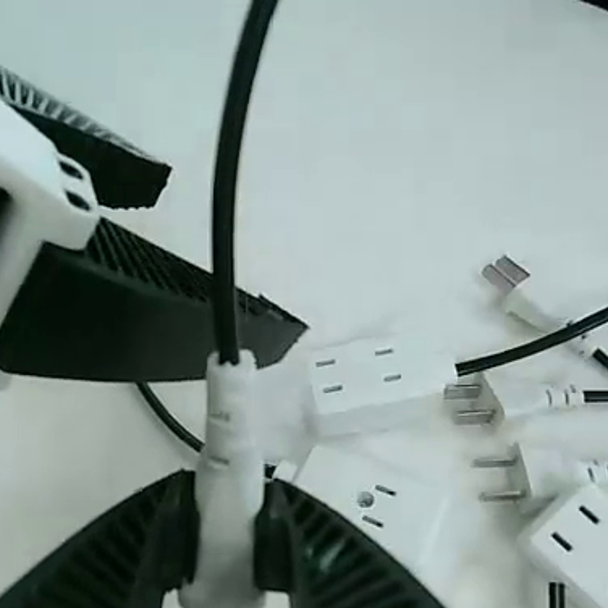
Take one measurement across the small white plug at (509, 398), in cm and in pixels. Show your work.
Physical size ~ 5.1 cm
Endpoints: (445, 398), (582, 398)
Apparent size = 582 - 445 = 137 px
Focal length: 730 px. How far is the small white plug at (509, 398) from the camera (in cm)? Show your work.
Distance from the camera = focal length * physical size / apparent size = 730 * 5.1 / 137 = 27.2 cm
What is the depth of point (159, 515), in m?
0.117
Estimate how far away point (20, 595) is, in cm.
9.6
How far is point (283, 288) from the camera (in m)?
0.314
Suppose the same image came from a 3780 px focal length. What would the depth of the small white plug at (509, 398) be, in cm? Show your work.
Distance from the camera = focal length * physical size / apparent size = 3780 * 5.1 / 137 = 140.7 cm
